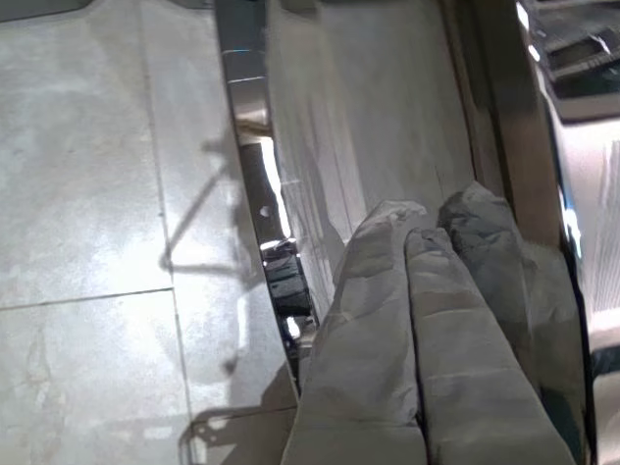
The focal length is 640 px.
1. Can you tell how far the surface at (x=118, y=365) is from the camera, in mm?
912 millimetres.
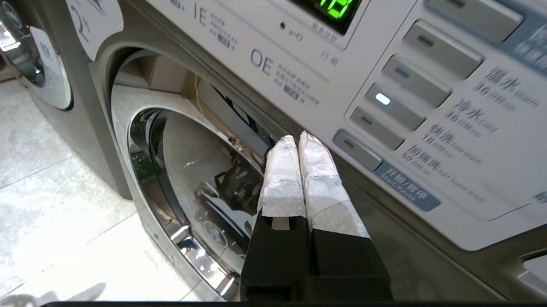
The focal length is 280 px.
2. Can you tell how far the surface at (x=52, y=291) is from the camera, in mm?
773 millimetres.
